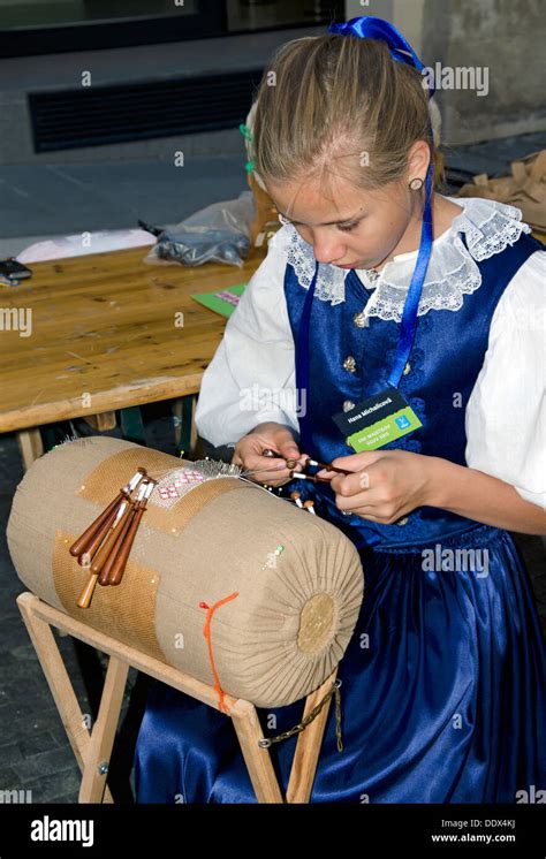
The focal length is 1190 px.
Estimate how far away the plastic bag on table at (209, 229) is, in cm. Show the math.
Opposite edges: (157, 237), (252, 237)
True span: about 27.1 cm
Span in pixels = 252 - 157 = 95 px
Depth = focal length * true span / span in pixels = 1190 * 27.1 / 95 = 339.5 cm
